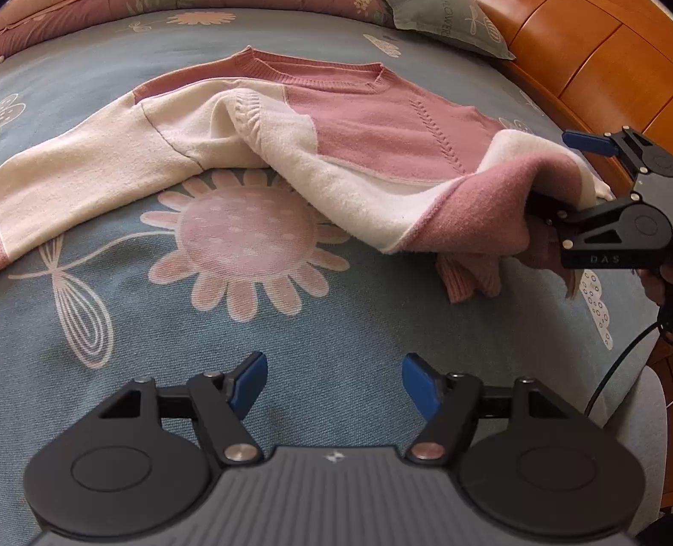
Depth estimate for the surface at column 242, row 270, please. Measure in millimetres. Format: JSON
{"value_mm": 193}
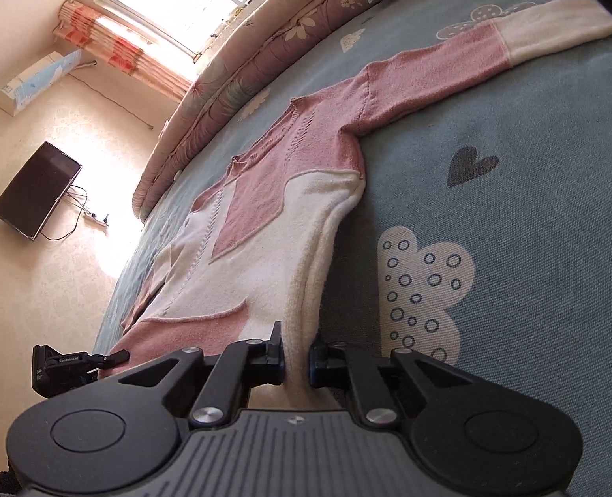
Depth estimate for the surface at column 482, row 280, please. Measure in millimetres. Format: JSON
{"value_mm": 140}
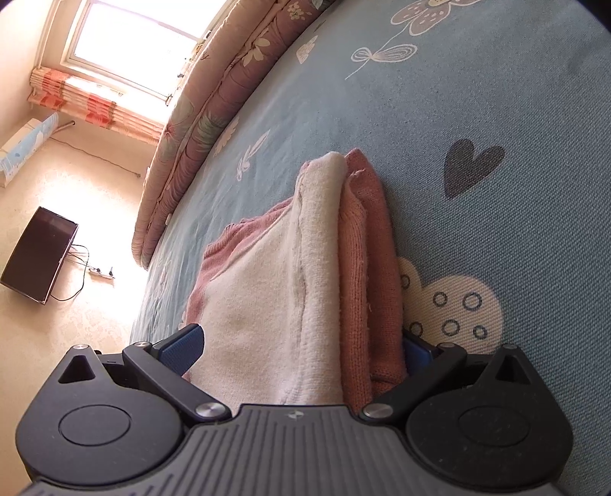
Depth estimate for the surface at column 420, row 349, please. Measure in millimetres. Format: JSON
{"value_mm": 95}
